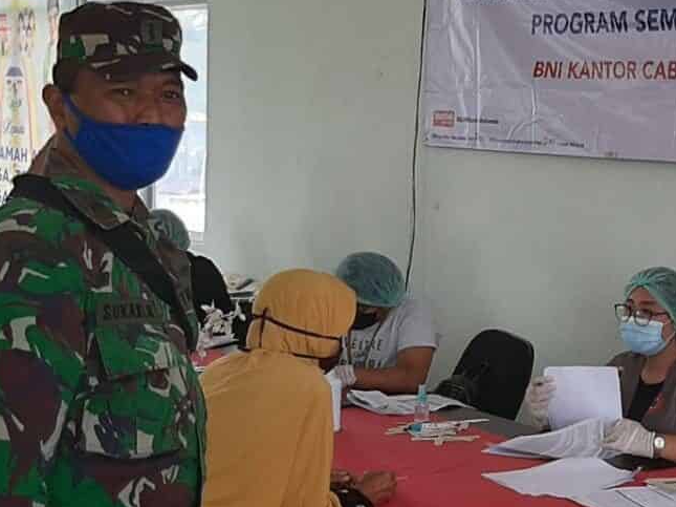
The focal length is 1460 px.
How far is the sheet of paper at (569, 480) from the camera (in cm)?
294.7
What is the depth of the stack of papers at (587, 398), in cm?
329.5
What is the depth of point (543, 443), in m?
3.219
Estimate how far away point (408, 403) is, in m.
3.770
